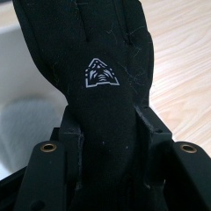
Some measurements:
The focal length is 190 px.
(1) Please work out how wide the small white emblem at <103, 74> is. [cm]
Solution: 1.3 centimeters
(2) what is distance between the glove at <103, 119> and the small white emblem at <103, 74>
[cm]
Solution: 2.1 centimeters
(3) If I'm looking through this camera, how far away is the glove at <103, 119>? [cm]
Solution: 8.3 centimeters
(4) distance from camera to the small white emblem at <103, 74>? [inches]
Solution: 3.5 inches
